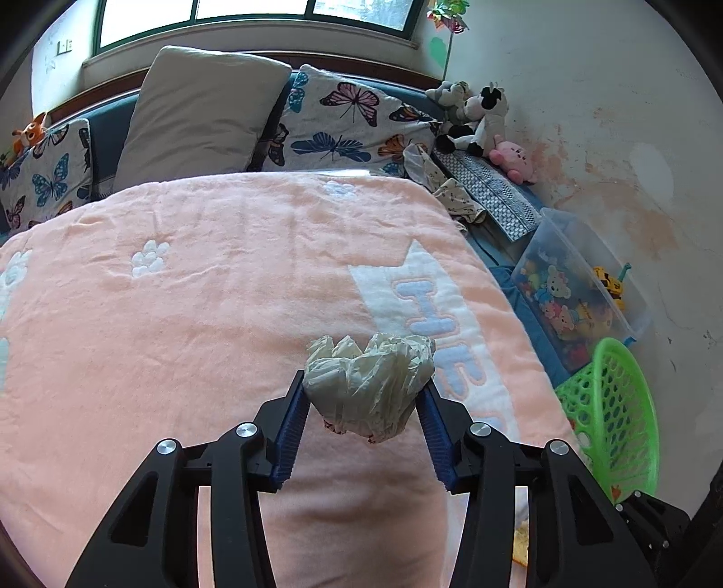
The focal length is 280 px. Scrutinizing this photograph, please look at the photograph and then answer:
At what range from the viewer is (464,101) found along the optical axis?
34.13 inches

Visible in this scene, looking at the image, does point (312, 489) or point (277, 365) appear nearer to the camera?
point (312, 489)

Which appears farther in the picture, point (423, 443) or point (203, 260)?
point (203, 260)

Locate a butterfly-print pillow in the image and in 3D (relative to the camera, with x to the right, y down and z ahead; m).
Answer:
(348,127), at (-0.039, -0.596, 0.783)

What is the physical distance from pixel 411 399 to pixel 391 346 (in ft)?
0.077

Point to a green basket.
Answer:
(606, 407)

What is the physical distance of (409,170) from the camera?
84.0 centimetres

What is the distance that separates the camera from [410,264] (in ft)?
0.831

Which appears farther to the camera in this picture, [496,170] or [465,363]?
[496,170]

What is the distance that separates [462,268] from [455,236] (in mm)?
49

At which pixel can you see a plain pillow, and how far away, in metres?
[199, 109], 0.568 metres

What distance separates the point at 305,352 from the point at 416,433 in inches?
3.48

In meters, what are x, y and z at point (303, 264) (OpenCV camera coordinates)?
(-0.046, -0.034, 0.220)

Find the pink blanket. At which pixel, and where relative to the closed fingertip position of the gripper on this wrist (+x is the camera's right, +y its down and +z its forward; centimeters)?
(181, 326), offset (-12.3, -2.2, 3.3)

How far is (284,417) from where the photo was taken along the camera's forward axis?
0.280 ft

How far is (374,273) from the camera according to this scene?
0.234 meters

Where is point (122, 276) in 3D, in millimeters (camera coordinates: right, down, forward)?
(-202, -26, 171)

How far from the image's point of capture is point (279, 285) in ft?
0.666

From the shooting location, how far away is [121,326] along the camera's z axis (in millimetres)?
148

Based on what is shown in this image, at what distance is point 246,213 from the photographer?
24.3cm

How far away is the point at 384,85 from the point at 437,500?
4.033ft
